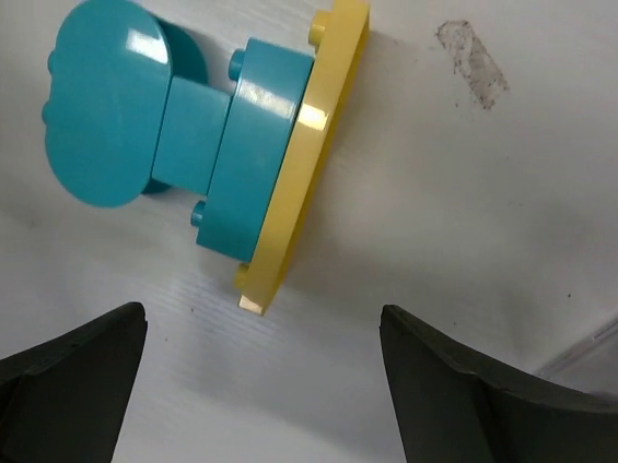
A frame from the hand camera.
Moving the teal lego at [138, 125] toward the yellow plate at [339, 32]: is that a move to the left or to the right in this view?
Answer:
right
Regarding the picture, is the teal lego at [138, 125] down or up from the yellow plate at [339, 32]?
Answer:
down
